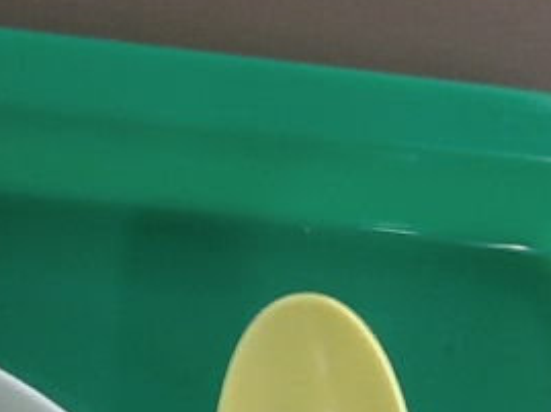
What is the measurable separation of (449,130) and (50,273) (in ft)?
0.28

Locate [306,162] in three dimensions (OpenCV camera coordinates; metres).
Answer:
(0.006, -0.008, 0.180)

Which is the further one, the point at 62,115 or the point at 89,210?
the point at 89,210

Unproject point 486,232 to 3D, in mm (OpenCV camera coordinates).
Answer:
(44, 6, 201)

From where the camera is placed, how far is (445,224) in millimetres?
198

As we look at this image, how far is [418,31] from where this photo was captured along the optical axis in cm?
21.6

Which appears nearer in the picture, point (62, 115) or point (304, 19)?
point (62, 115)

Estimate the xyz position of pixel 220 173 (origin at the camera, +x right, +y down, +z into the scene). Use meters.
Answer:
(-0.011, -0.006, 0.184)

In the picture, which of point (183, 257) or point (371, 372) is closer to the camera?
point (371, 372)

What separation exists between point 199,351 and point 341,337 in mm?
46

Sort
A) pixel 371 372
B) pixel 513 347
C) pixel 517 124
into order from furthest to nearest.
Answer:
pixel 513 347
pixel 517 124
pixel 371 372

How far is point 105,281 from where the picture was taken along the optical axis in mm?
193

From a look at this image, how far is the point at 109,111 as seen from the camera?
0.17 m

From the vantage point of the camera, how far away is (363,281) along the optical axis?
19.9cm

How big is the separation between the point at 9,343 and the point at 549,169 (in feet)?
0.36

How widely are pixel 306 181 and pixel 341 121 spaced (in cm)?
1.8

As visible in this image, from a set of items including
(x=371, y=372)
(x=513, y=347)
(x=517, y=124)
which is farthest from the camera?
(x=513, y=347)

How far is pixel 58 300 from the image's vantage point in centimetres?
19.1

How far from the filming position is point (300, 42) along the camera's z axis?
212 mm

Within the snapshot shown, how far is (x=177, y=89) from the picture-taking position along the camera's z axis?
6.68 inches

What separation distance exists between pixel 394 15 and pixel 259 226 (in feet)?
0.19

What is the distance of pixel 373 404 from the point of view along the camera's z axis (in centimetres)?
15.2

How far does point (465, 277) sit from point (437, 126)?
4.1cm
